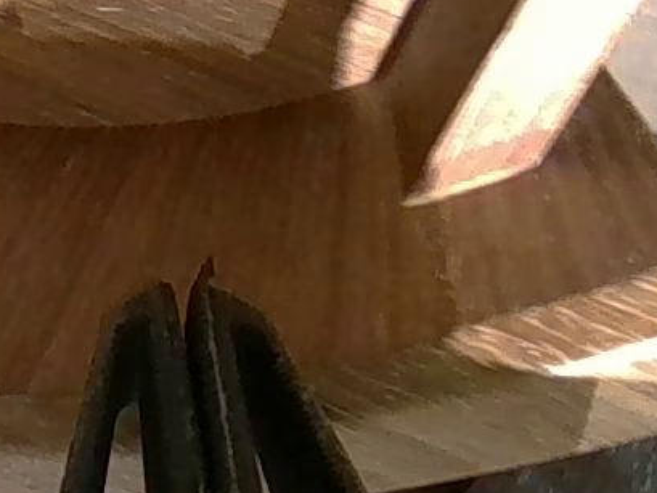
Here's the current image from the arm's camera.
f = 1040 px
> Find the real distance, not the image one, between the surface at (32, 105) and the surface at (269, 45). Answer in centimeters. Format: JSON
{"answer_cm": 4.9}
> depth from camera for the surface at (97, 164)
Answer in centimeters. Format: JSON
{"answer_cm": 19.2}
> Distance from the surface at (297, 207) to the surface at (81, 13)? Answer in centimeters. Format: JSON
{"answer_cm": 6.7}
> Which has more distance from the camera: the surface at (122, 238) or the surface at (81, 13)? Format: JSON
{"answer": "surface at (81, 13)"}
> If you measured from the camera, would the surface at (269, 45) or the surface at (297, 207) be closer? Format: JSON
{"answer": "surface at (297, 207)"}
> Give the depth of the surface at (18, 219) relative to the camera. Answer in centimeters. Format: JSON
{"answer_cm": 17.3}
